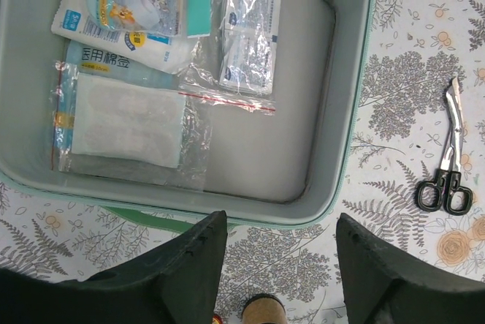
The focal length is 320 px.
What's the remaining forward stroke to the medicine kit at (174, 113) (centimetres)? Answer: 13.4 cm
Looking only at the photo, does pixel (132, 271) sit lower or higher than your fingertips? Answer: Lower
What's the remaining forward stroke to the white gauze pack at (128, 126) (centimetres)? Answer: 12.3 cm
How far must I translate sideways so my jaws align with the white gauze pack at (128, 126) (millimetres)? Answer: 130 mm to the left
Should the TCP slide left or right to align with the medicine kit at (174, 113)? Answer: Left
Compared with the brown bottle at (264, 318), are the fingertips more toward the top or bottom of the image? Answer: Top
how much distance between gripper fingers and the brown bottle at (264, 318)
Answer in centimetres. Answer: 16.8 cm
